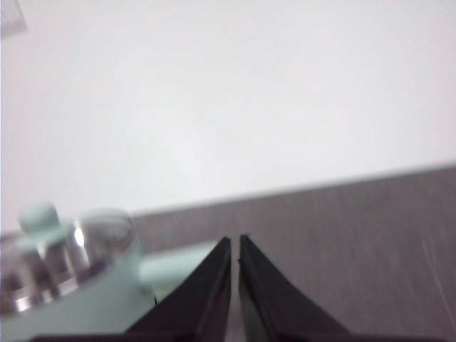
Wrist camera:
<question>how far forward along the gripper's pointing direction is the lid relative to the finger tips
Use centimeters. Use a full sentence.</question>
<answer>The forward offset of the lid from the gripper's fingertips along the gripper's axis is 13.8 cm.</answer>
<question>Lateral offset, tool tip to the lid in centimeters? Use a full sentence.</question>
<answer>Measured left/right from the fingertips, the lid sits 16.8 cm to the left.</answer>
